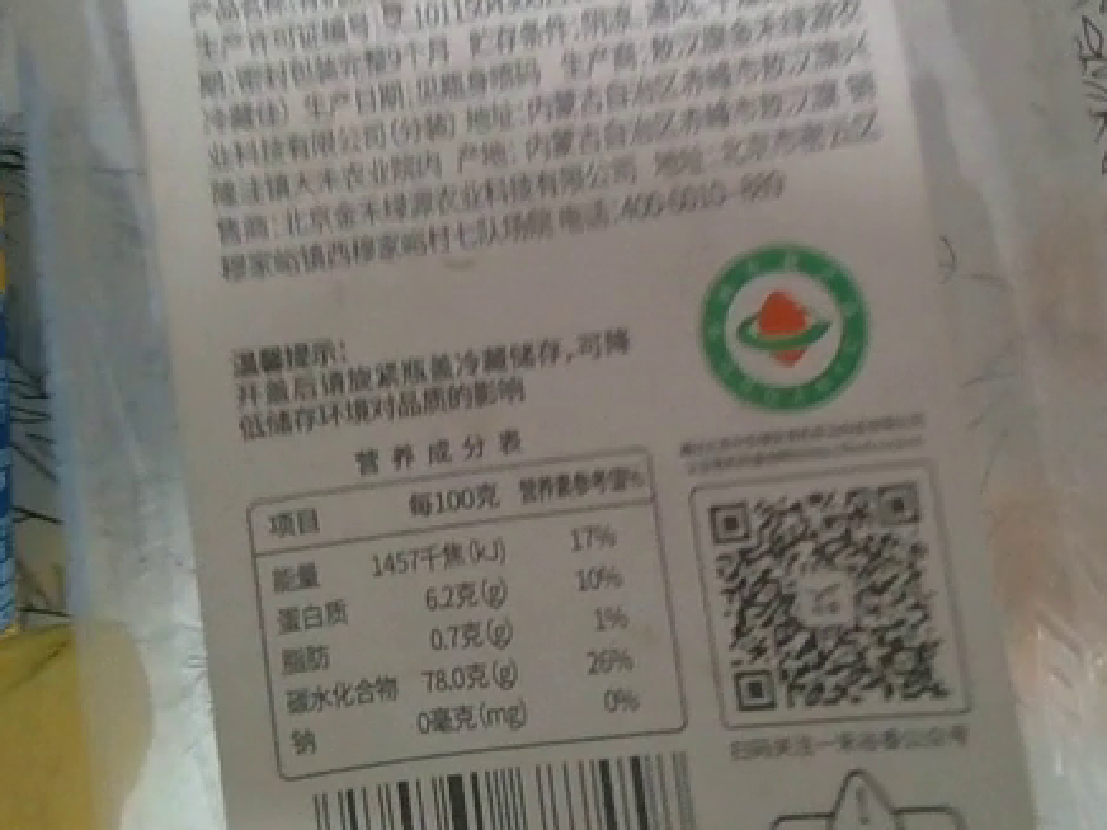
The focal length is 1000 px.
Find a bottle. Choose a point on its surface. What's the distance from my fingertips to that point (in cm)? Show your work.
Where the fingertips would meet: at (634, 661), depth: about 9.3 cm
Bottle: at (567, 209), depth: about 7.7 cm
Forward = object depth - fingertip depth = 7.7 - 9.3 = -1.6 cm
Right of the fingertips: about -0.5 cm
Down from the fingertips: about -4.1 cm
Straight-line distance = sqrt(forward^2 + right^2 + down^2) = sqrt((-1.6)^2 + (-0.5)^2 + (-4.1)^2) = 4.4 cm
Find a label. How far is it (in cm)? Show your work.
Location: (590, 526)
Edge pixels: (191, 490), (947, 363)
Size in pixels = sqrt((947 - 191)^2 + (490 - 363)^2) = 767 px
True size: about 5.9 cm
Distance from the camera = focal length * true size / size in pixels = 1000 * 5.9 / 767 = 7.7 cm
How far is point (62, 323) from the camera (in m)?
0.134
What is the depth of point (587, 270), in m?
0.076
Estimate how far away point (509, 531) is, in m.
0.075
